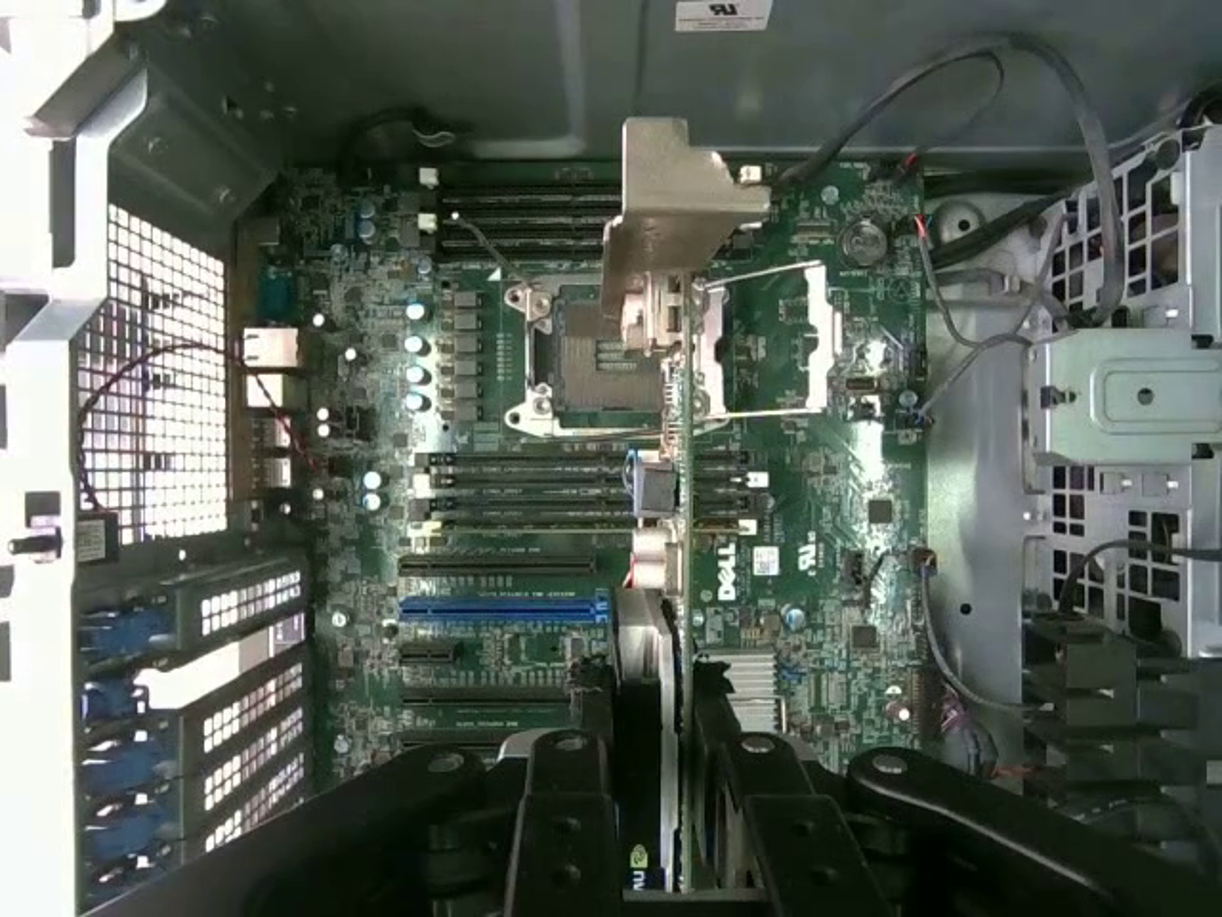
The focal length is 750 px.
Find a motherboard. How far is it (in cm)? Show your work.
Position in the image: (482, 425)
Opposite edges: (311, 474), (923, 458)
Size in the image = √((923 - 311)² + (474 - 458)²) = 612 px
Physical size ≈ 28.0 cm
Depth = focal length · physical size / size in the image = 750 · 28.0 / 612 = 34.3 cm
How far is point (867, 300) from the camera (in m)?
0.34
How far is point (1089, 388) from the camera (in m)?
0.26
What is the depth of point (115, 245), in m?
0.23
